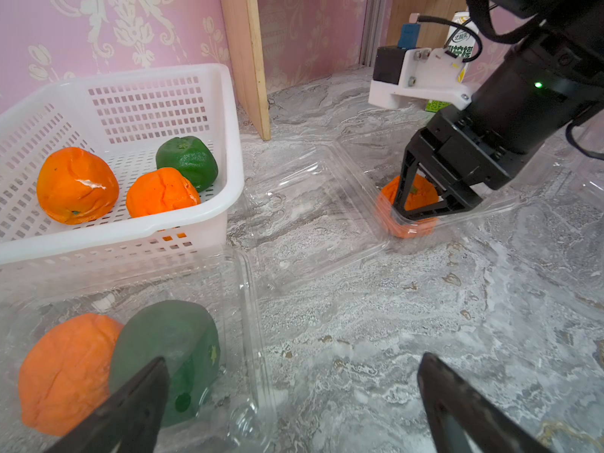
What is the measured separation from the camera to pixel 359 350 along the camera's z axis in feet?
0.695

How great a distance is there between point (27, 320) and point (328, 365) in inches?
11.03

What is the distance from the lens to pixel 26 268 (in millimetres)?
174

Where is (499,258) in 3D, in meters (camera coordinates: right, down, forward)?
(0.204, 0.031, 0.270)

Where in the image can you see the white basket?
[170,231]

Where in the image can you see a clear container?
[307, 227]

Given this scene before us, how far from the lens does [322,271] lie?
263 mm

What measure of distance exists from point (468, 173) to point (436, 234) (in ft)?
0.401

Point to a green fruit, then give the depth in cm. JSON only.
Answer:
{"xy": [170, 345], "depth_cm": 15.4}

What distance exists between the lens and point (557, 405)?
186 millimetres

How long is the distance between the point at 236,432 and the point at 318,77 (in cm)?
69.6

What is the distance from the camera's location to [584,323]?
0.737 ft

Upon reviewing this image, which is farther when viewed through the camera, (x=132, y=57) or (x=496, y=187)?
(x=132, y=57)

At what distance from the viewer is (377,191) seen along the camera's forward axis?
346mm

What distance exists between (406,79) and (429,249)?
16.1cm

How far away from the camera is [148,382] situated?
82 mm

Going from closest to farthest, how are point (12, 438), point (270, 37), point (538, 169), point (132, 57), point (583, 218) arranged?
1. point (12, 438)
2. point (583, 218)
3. point (538, 169)
4. point (132, 57)
5. point (270, 37)

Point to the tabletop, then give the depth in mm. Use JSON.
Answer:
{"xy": [445, 314], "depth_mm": 231}

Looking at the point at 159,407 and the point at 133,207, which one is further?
the point at 133,207

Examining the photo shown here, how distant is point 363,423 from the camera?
0.589 feet

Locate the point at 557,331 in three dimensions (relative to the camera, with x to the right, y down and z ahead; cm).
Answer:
(21.3, 8.2, 22.0)
